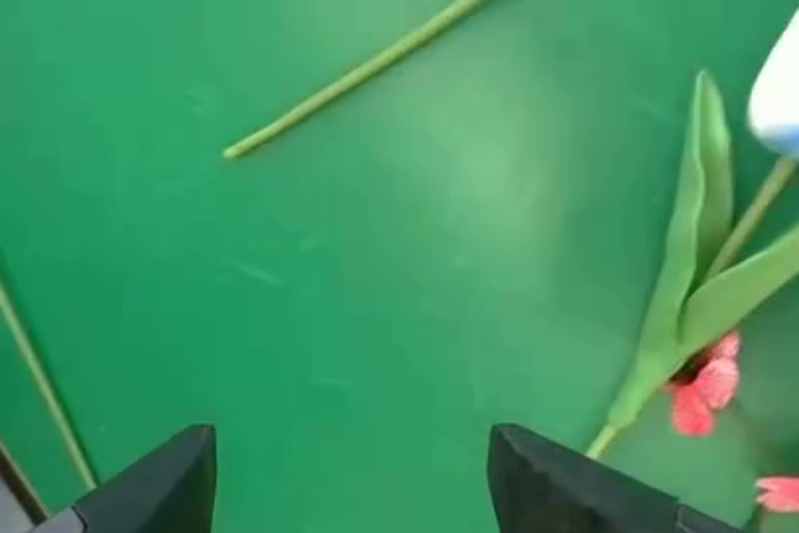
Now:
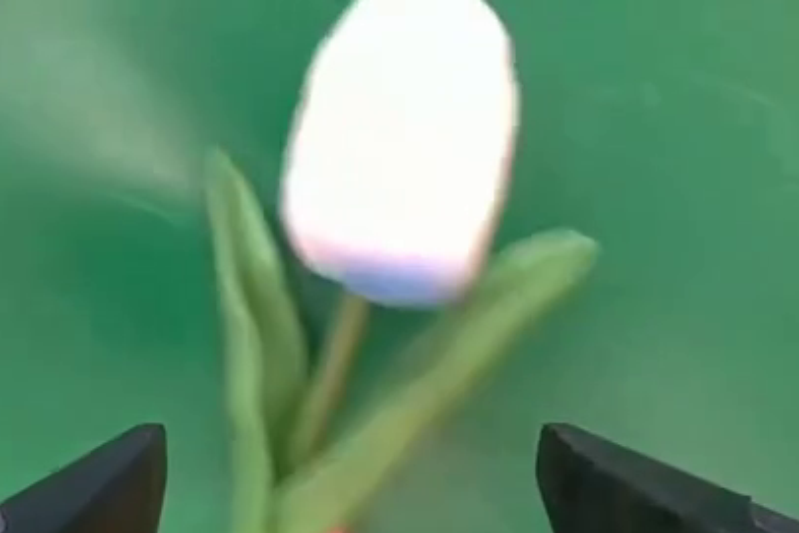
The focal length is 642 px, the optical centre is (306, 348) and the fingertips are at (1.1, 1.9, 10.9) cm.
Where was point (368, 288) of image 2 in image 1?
out of view
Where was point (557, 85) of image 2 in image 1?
out of view
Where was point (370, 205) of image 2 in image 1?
out of view
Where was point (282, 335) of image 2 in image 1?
[721, 193]
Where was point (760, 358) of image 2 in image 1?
out of view
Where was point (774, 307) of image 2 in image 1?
out of view
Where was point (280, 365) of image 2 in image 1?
[715, 211]
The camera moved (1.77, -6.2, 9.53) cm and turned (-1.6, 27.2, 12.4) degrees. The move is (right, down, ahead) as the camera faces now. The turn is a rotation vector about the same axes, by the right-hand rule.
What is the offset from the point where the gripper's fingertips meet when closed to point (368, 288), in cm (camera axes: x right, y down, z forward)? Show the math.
Same point in image 1: out of view, so can't triangulate
Depth ≈ 10.2 cm
Right of the camera = (x - centre x) × depth / focal length = (368 - 306) × 10.2 / 642 = 1.0 cm
Down from the camera = (y - centre y) × depth / focal length = (288 - 348) × 10.2 / 642 = -1.0 cm
Offset = (right, down, depth) - fingertips = (1.0, -1.0, 10.2) - (1.1, 1.9, 10.9) = (-0.1, -2.9, -0.7) cm
Between the fingers? no
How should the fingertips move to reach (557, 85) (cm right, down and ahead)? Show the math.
Same point in image 1: out of view, so can't triangulate
Depth ≈ 11.4 cm
Right of the camera = (x - centre x) × depth / focal length = (557 - 306) × 11.4 / 642 = 4.5 cm
Down from the camera = (y - centre y) × depth / focal length = (85 - 348) × 11.4 / 642 = -4.7 cm
Offset = (right, down, depth) - fingertips = (4.5, -4.7, 11.4) - (1.1, 1.9, 10.9) = (3.4, -6.6, 0.5) cm
Between the fingers? no
